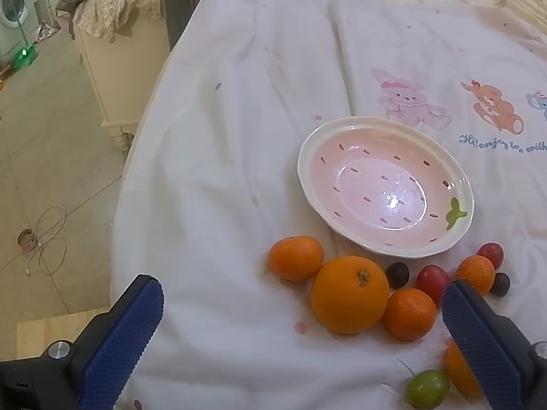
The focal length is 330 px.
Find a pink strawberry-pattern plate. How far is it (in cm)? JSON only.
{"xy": [457, 236], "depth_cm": 29.6}
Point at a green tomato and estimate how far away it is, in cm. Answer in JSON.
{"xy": [428, 389], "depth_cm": 18.8}
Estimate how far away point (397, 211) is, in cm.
34.4
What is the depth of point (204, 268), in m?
0.26
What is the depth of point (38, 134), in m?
1.12
